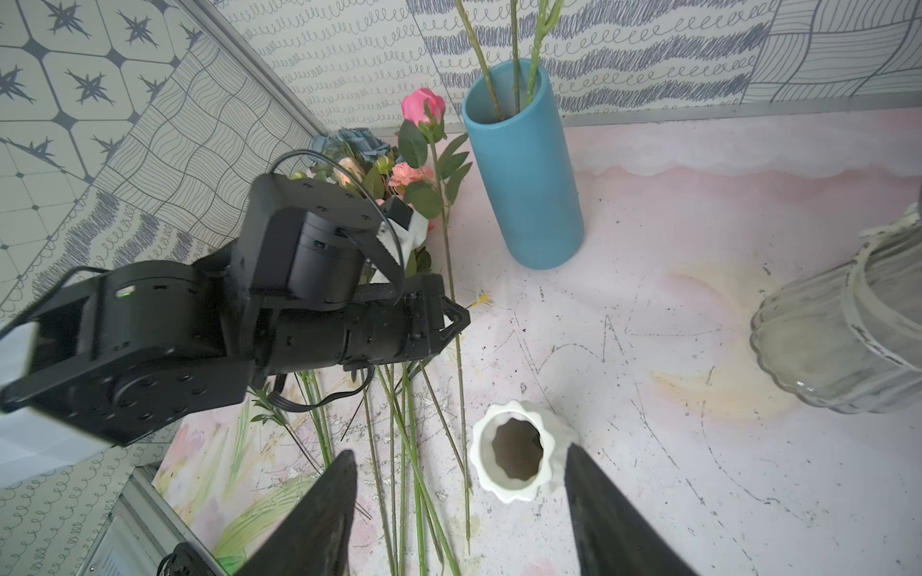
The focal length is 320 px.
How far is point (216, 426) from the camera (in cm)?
54.7
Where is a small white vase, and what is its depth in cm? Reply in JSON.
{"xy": [520, 469], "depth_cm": 19.8}
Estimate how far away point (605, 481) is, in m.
0.078
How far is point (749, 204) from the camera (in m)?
0.353
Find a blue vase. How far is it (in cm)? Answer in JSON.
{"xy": [520, 147], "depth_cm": 25.5}
